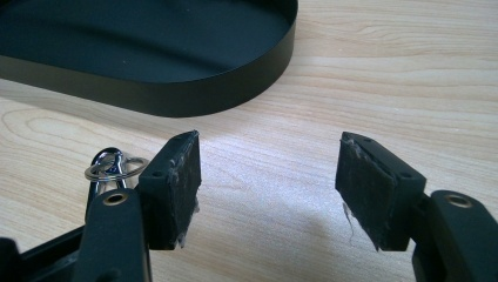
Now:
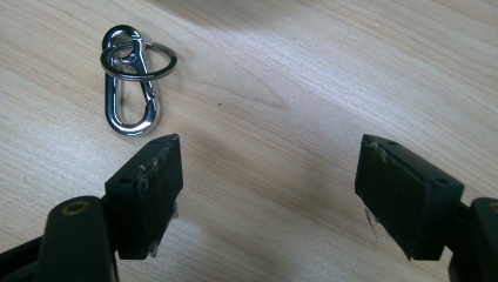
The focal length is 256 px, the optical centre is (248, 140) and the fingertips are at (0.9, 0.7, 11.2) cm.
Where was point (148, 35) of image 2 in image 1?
[129, 153]
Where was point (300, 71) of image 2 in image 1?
[254, 156]
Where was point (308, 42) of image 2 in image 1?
[257, 135]
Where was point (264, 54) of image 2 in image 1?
[223, 150]
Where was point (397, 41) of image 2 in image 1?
[330, 120]
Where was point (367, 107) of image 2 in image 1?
[320, 174]
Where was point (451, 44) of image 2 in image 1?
[375, 113]
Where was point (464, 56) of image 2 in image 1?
[390, 120]
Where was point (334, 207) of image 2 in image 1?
out of view
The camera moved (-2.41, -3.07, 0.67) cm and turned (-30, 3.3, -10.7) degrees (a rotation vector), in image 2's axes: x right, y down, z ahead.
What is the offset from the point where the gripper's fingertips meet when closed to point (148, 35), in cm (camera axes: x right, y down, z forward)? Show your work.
In image 1: (129, 153)
Lens distortion: small
Without the rotation = (129, 153) rotated by (30, -3.3, 10.7) degrees = (104, -22)
Disparity in y = -22 - 35 = -57 px
Pixels from centre = -22 - 140 = -162 px
Depth = (focal length · move down - pixels from centre · move ahead) / disparity = (256 · (-3.07) - (-162) · 0.67) / (-57) = (-785.92 - (-108.54)) / (-57) = -677.38 / (-57) = 11.9 cm
Right of the camera = (x - centre x) · depth / focal length = (148 - 248) · 11.9 / 256 = -4.6 cm
Down from the camera = (y - centre y) · depth / focal length = (35 - 140) · 11.9 / 256 = -4.9 cm
Offset = (right, down, depth) - fingertips = (-4.6, -4.9, 11.9) - (0.9, 0.7, 11.2) = (-5.5, -5.6, 0.7) cm
Would closing now pinch that exact spot? no
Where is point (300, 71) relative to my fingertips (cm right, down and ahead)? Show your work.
In image 1: (254, 156)
Lens distortion: small
Without the rotation = (254, 156) rotated by (30, -3.3, 10.7) degrees = (249, 13)
Disparity in y = 13 - 71 = -58 px
Pixels from centre = 13 - 140 = -127 px
Depth = (focal length · move down - pixels from centre · move ahead) / disparity = (256 · (-3.07) - (-127) · 0.67) / (-58) = (-785.92 - (-85.09)) / (-58) = -700.83 / (-58) = 12.1 cm
Right of the camera = (x - centre x) · depth / focal length = (300 - 248) · 12.1 / 256 = 2.5 cm
Down from the camera = (y - centre y) · depth / focal length = (71 - 140) · 12.1 / 256 = -3.3 cm
Offset = (right, down, depth) - fingertips = (2.5, -3.3, 12.1) - (0.9, 0.7, 11.2) = (1.6, -4.0, 0.9) cm
Would closing now pinch that exact spot? no
